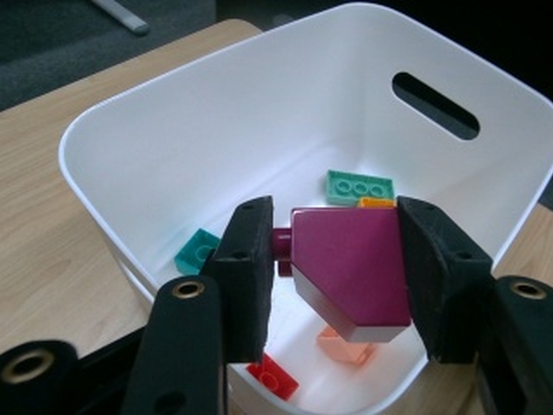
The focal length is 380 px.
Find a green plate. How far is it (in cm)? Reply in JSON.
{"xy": [362, 187], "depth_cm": 35.0}
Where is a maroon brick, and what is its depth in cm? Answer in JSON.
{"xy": [349, 263], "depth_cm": 9.4}
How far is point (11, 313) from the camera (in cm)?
25.3
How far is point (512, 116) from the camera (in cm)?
26.4
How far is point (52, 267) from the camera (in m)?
0.276
